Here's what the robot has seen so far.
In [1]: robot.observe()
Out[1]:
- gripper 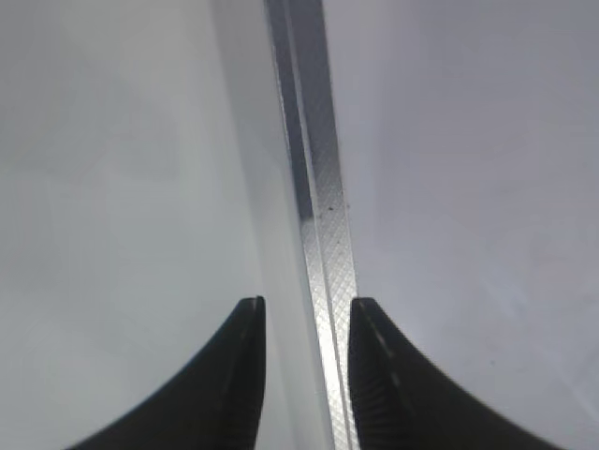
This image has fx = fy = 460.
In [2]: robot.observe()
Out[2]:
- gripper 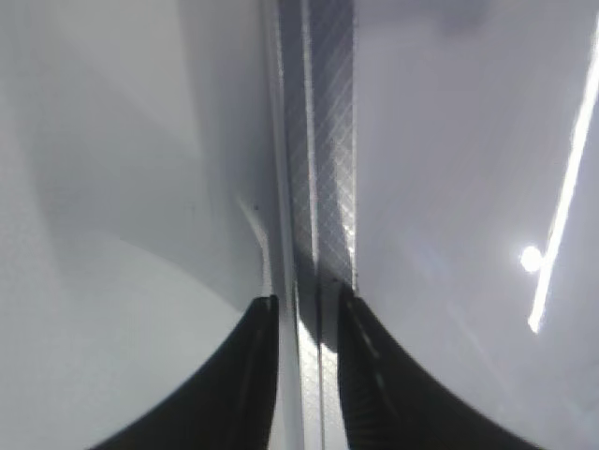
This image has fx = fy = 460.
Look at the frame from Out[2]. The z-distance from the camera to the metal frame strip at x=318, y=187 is 4 inches.
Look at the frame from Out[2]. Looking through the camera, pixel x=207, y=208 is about 5 inches away.
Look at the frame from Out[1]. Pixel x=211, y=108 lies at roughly 6 inches from the camera.
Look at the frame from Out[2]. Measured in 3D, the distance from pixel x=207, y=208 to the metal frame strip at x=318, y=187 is 1 inch.
